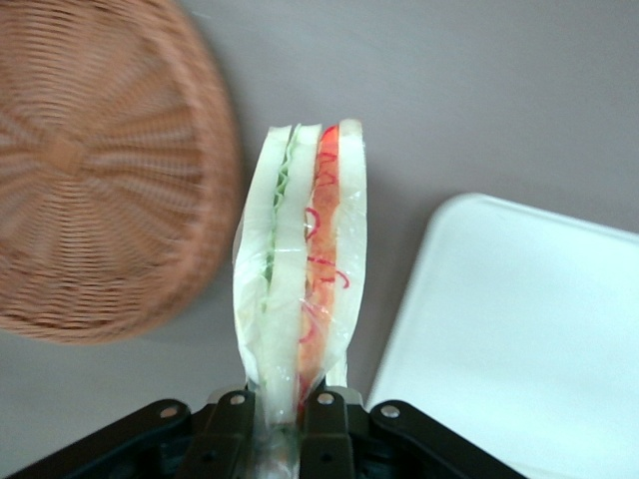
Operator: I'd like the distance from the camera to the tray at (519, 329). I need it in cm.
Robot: 33.7 cm
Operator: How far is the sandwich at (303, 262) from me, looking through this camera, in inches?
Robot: 5.3 in
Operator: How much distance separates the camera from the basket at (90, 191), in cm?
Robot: 31.4 cm
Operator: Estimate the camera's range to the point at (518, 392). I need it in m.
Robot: 0.356 m
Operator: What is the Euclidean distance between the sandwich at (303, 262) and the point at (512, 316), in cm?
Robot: 26.7 cm
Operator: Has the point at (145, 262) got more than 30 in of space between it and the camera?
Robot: no
